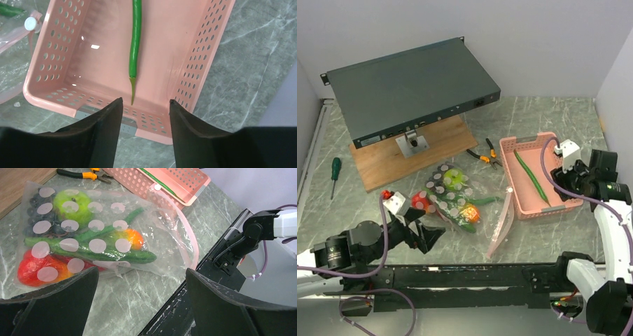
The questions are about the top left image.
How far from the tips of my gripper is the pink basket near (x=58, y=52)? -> ~15.4 centimetres
